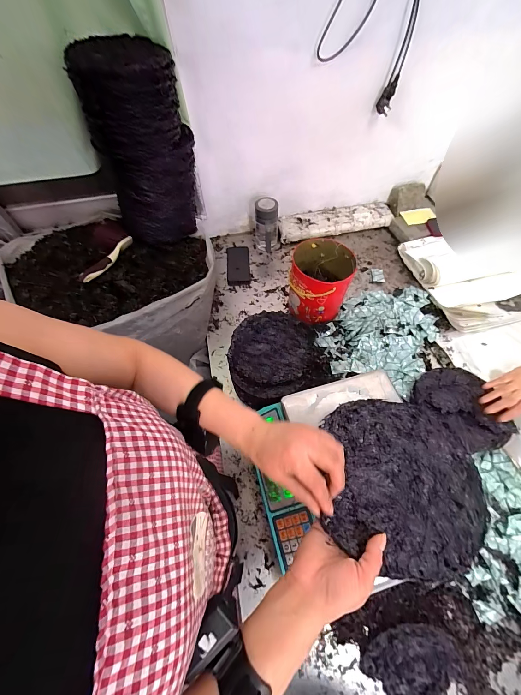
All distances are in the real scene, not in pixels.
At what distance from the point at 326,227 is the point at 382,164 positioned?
25.5 cm

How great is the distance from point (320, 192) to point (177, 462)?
1.018 metres

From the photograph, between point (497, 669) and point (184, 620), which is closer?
point (184, 620)

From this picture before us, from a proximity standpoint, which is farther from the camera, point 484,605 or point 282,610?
point 484,605

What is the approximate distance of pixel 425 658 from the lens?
49.2 centimetres

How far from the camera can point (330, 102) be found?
768 millimetres

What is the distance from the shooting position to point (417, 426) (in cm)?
38.8

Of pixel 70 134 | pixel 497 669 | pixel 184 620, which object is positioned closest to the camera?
pixel 184 620

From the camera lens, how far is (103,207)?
2.982ft

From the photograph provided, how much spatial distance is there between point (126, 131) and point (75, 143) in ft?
0.704

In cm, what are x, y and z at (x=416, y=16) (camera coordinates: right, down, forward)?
(36.1, -76.5, 65.9)

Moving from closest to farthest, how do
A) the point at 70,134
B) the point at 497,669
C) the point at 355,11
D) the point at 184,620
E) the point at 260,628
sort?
the point at 184,620 → the point at 260,628 → the point at 497,669 → the point at 355,11 → the point at 70,134

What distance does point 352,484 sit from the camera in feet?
1.166

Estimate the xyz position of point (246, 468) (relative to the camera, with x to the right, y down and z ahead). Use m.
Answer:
(-0.033, 0.282, 0.664)

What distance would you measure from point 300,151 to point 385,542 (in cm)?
99.0

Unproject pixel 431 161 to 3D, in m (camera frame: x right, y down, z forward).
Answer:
(0.574, -0.624, 0.957)

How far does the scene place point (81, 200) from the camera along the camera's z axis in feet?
2.953

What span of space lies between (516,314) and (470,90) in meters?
0.675

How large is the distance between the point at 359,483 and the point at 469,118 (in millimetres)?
1171

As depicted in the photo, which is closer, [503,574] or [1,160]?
[503,574]

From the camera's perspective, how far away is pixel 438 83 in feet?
2.611

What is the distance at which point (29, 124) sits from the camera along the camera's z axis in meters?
0.666

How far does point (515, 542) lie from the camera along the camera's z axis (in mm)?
553
